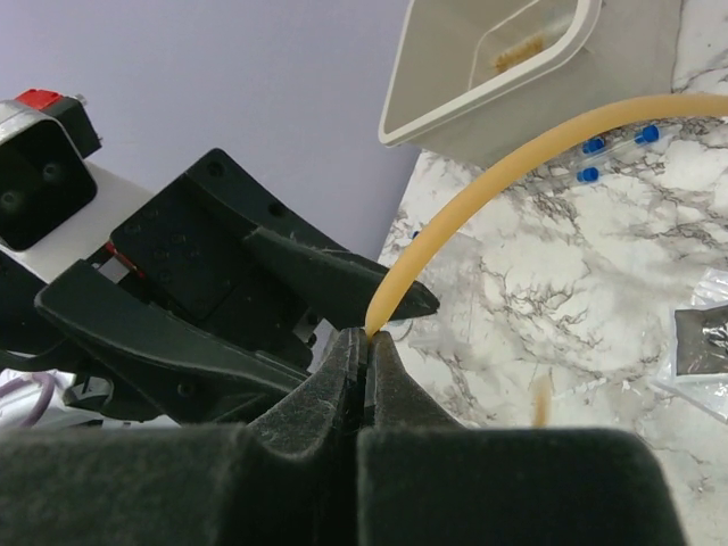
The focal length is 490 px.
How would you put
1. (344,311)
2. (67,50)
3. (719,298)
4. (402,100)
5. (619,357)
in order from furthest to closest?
(67,50) → (402,100) → (619,357) → (719,298) → (344,311)

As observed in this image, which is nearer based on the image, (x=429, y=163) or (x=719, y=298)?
(x=719, y=298)

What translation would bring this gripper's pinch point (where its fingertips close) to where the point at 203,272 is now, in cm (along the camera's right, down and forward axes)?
(-7.0, -2.0, 6.4)

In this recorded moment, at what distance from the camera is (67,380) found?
35.1 centimetres

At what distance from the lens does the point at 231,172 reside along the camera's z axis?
0.215 m

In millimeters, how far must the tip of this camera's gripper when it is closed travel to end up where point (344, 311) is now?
63

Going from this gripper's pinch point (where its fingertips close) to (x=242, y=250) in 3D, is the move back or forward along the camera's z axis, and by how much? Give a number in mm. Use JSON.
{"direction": "forward", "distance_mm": 75}

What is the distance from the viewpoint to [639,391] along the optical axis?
14.59 inches

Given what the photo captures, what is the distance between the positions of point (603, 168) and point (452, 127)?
5.98 inches

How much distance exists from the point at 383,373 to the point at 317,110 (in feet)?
2.334

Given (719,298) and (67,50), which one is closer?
(719,298)

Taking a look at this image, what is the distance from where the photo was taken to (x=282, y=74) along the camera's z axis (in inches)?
28.57

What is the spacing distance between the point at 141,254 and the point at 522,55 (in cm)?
54.8

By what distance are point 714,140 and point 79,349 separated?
0.460 meters

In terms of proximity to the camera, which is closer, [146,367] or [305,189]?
[146,367]

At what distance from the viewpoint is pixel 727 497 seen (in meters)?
0.302

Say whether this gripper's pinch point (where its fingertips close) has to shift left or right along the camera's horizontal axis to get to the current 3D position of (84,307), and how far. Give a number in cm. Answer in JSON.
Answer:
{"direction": "left", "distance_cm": 9.9}

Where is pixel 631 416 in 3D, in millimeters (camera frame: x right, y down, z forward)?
(209, 112, 372)

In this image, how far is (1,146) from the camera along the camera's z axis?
0.569 feet

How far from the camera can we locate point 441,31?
2.006 ft

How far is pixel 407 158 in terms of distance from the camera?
0.831m

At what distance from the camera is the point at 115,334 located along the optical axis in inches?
6.85

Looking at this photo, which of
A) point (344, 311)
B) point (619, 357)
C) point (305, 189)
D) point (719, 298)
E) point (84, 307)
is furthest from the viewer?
point (305, 189)

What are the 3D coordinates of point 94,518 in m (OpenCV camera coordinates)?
(-0.017, 0.015, 0.031)

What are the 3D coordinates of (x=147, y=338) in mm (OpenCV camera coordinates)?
(-76, 23, 176)

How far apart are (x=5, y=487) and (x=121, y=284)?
0.180 meters

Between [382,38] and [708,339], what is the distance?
63.2cm
